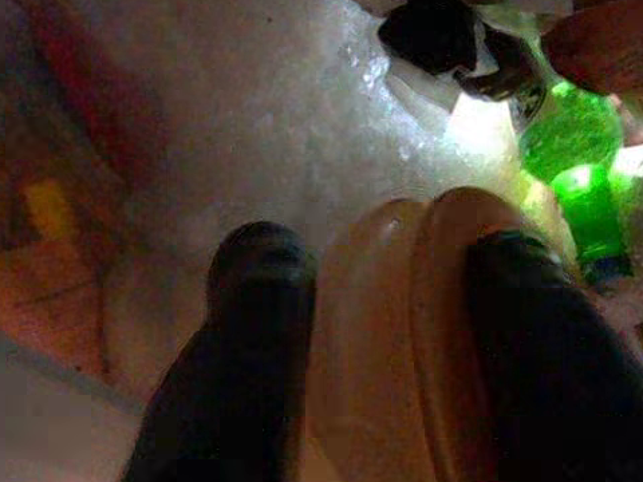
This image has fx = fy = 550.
Prompt: I want the one farther from the camera, the spot at (312, 288) or the spot at (582, 177).
Response: spot at (582, 177)

Prompt: I want the one farther from the camera, the spot at (474, 94) or the spot at (437, 313).
Response: spot at (474, 94)

Prompt: Please tell me the depth of the spot at (494, 355) as seen from the camera. (in cm) Digits only.
Response: 7.2

Prompt: At what distance from the camera does the spot at (432, 363) appear? (in cm) Digits only.
Response: 8.0

Prompt: How distant is the spot at (432, 363) from the spot at (239, 320)? (in cm) Digits only.
Response: 2.9

Prompt: how far away is the spot at (312, 288) from the spot at (582, 177)
(in cm) Digits only.
Response: 30.5

